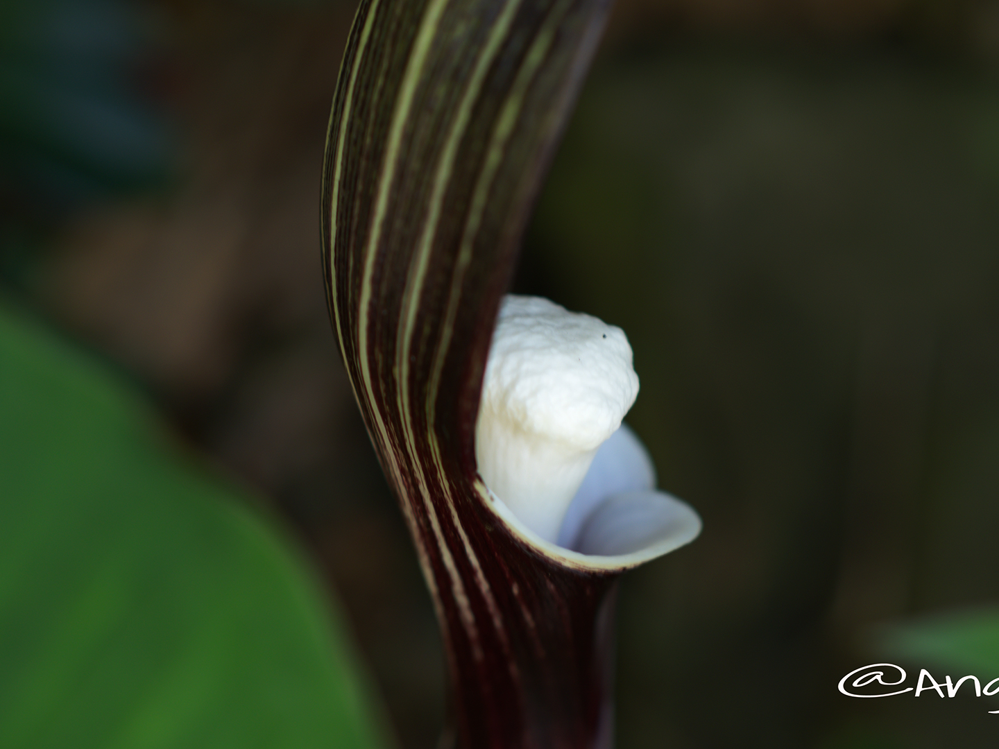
From the image, the width of the white flower part is estimated at 1.7 centimeters.
In camera coordinates, the white flower part has a depth of 17.0 centimeters.
